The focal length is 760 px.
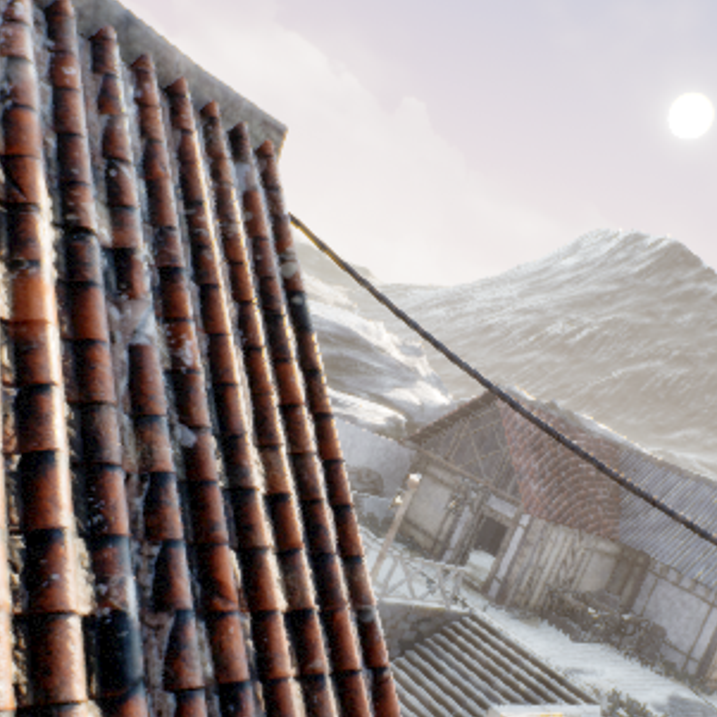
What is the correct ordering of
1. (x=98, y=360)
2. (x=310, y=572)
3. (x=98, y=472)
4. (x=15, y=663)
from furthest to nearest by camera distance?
(x=310, y=572) → (x=98, y=360) → (x=98, y=472) → (x=15, y=663)

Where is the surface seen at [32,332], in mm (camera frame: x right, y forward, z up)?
(-932, 2354, 62)

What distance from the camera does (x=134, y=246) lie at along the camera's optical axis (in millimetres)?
2872

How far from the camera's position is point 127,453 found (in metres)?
2.45

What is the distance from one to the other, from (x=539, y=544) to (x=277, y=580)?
20561 mm

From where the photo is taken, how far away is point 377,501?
25.6 m

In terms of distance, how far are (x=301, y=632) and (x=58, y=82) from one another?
7.17 ft

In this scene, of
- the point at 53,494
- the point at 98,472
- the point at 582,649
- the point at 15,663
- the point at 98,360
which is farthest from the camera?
the point at 582,649

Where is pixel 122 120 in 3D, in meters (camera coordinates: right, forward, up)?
(-0.89, 3.17, 0.90)

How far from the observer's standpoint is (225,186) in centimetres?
357

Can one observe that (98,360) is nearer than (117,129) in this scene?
Yes

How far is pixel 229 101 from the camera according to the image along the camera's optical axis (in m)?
3.90

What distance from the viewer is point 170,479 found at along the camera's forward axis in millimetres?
2454

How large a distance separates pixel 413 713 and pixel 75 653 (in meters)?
17.1

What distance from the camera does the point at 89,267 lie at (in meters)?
2.65

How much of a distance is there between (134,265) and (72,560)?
114 cm

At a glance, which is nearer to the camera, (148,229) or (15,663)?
(15,663)

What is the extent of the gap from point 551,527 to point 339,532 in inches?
798

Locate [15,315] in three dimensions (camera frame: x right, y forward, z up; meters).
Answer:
(-0.99, 2.38, 0.11)

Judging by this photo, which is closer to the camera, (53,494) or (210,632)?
(53,494)

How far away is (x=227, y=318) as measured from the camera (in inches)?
122

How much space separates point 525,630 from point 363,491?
773cm

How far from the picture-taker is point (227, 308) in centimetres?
314
